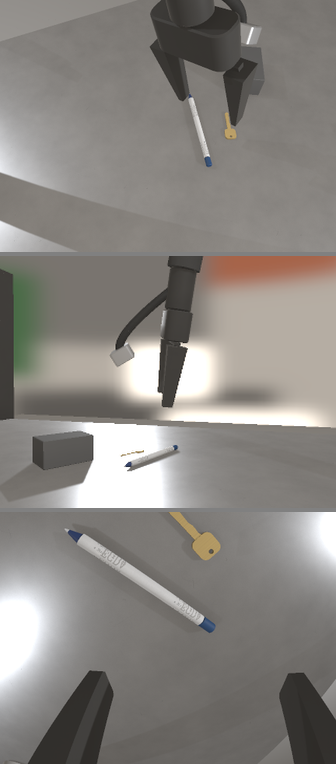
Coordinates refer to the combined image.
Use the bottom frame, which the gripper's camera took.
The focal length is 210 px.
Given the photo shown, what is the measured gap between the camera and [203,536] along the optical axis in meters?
0.144

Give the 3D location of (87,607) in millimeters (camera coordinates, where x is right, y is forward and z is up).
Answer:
(-67, 168, 25)

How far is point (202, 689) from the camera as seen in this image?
228 millimetres

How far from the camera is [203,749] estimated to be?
0.300m

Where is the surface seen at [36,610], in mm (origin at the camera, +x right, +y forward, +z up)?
(-117, 163, 23)

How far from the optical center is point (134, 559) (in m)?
0.153

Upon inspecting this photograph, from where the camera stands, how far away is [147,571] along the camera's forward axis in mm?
158

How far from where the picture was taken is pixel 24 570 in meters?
0.144

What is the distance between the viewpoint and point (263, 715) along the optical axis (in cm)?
27.4

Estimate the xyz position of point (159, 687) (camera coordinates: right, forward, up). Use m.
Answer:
(-0.009, 0.220, -0.053)

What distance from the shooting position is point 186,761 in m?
0.316

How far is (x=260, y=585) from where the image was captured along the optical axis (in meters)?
0.172
